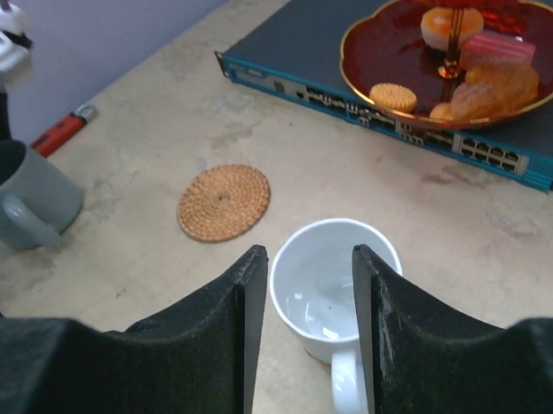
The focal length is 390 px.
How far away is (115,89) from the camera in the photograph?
647mm

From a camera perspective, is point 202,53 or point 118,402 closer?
point 118,402

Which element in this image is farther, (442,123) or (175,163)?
(175,163)

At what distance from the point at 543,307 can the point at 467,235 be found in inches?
3.35

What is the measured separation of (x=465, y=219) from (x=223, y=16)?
58.3 cm

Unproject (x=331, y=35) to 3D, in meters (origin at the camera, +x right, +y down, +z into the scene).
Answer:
(0.075, -0.231, 0.516)

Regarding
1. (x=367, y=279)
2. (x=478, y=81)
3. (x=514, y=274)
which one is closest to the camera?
(x=367, y=279)

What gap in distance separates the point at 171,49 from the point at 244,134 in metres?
0.291

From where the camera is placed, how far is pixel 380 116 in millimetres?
426

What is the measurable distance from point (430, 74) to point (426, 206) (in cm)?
15.3

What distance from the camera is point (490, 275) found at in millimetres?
312

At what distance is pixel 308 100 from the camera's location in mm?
493

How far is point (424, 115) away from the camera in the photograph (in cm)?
36.4

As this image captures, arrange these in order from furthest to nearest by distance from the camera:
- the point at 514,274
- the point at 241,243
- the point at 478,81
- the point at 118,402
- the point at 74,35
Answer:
1. the point at 74,35
2. the point at 241,243
3. the point at 478,81
4. the point at 514,274
5. the point at 118,402

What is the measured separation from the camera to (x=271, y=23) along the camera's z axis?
573 millimetres

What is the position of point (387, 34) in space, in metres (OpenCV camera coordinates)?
(0.132, -0.206, 0.449)

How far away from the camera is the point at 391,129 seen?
0.429 m

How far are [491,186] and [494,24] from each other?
18.4 centimetres

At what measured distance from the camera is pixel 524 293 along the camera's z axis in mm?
296

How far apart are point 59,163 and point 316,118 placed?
14.20 inches

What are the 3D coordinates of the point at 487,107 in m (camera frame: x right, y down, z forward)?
(0.187, -0.088, 0.325)

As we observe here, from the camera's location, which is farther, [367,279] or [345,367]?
[345,367]

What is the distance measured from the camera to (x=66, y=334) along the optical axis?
36mm
